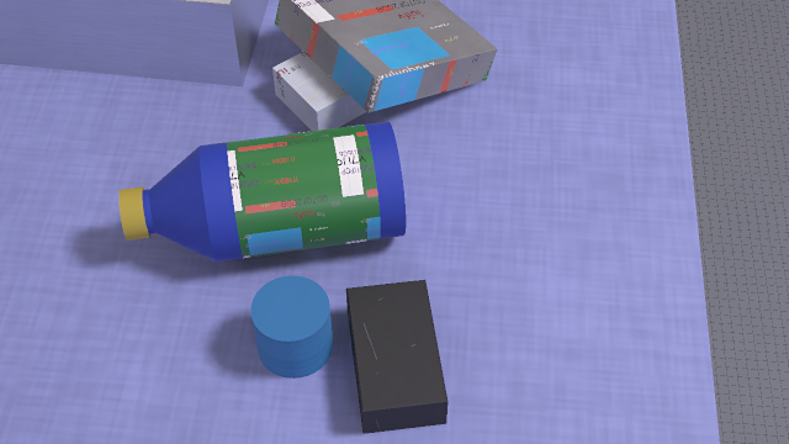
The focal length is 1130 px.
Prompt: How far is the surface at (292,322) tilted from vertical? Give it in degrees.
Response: 90

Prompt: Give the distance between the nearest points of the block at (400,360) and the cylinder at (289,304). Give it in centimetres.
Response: 1.0

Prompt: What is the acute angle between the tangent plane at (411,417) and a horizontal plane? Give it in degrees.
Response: 90

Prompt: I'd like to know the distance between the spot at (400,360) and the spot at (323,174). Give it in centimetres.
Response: 11.4

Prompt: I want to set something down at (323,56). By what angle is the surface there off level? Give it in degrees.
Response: 72

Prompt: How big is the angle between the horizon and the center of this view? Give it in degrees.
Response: 52

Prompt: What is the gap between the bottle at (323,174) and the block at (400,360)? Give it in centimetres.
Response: 3.3

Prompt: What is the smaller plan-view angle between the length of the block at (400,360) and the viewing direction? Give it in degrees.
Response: 7

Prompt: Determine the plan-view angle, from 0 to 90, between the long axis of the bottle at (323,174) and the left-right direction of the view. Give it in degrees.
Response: 10

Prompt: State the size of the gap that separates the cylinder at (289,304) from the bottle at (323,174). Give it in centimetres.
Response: 2.8

